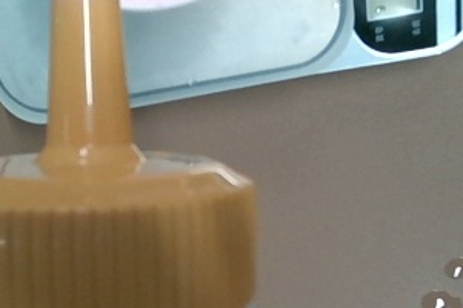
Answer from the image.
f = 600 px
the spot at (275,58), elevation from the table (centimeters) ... 3.7
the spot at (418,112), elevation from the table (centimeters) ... 0.0
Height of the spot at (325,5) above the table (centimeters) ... 3.7
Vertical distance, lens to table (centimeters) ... 27.7
